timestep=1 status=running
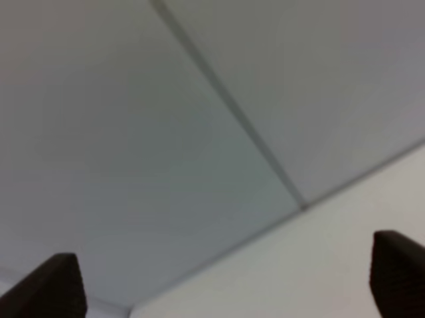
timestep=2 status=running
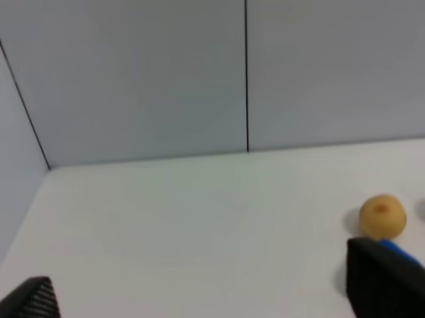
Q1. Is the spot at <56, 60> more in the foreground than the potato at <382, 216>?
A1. No.

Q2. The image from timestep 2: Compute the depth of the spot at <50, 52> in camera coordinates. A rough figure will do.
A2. 56 centimetres.

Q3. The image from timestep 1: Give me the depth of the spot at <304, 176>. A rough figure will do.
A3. 73 centimetres.

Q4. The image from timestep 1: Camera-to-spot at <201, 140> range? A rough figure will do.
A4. 62 centimetres.

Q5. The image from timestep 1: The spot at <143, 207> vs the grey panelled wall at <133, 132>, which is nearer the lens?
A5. The grey panelled wall at <133, 132>.

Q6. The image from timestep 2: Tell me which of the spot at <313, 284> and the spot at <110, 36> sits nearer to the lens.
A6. The spot at <313, 284>.

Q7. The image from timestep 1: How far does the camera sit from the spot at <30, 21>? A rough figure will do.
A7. 45 centimetres.

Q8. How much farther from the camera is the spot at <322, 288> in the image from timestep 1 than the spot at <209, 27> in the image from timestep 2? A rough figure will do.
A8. 8 centimetres.

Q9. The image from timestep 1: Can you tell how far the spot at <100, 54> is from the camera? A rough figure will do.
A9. 50 centimetres.

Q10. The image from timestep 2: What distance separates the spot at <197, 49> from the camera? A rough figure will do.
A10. 56 centimetres.

